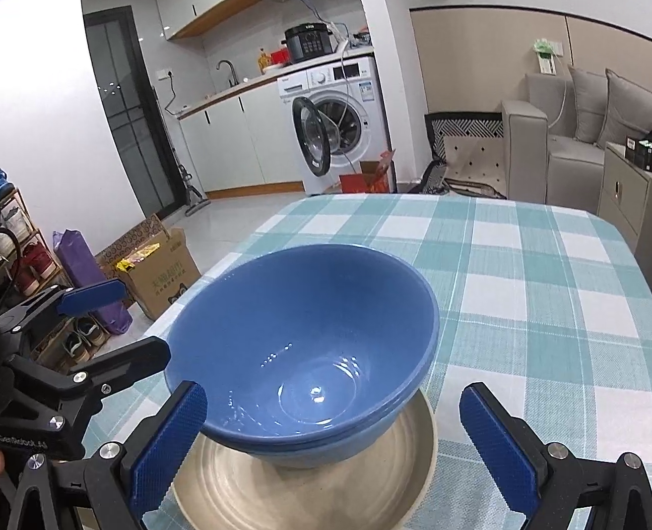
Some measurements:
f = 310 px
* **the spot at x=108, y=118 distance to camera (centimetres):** 180
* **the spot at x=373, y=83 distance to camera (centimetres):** 145
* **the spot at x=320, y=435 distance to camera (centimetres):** 11
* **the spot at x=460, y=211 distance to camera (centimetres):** 50
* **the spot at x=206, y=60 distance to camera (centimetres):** 237
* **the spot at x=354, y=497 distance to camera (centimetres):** 16
